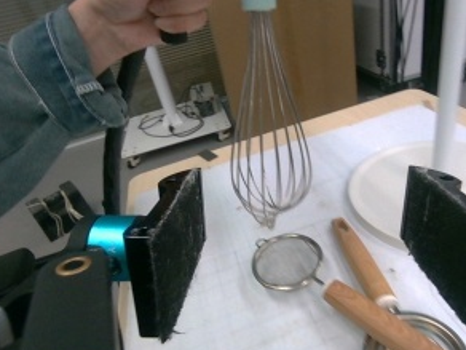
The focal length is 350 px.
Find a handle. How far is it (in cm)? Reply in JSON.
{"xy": [391, 331], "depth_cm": 25.0}
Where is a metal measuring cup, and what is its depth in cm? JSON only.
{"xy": [433, 328], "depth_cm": 26.3}
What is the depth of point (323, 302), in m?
0.317
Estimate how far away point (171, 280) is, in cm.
7.9
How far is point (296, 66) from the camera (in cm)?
191.3
